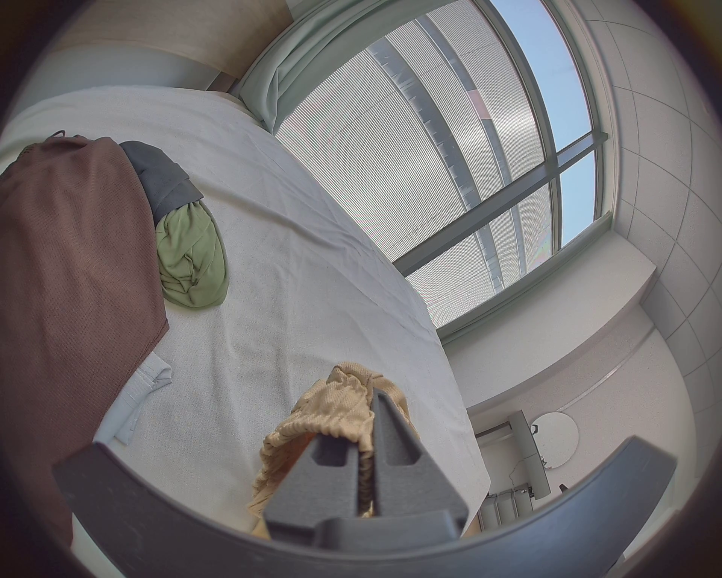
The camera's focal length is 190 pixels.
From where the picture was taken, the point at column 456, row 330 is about 190 centimeters away.
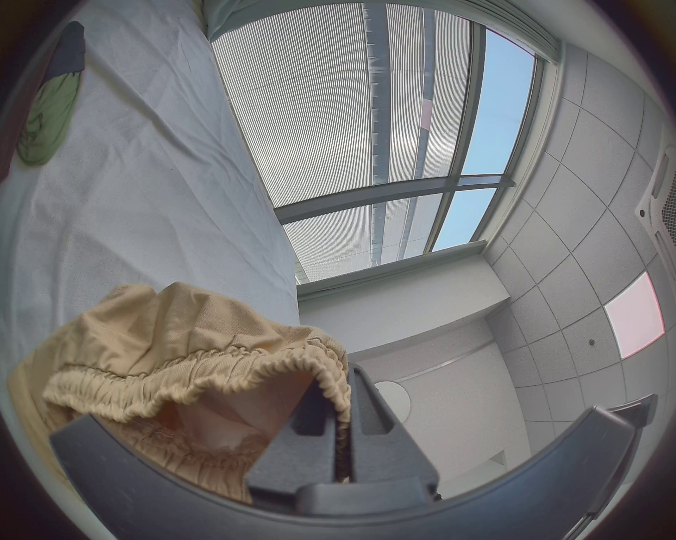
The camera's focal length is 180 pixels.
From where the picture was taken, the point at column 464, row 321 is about 210 centimeters away.
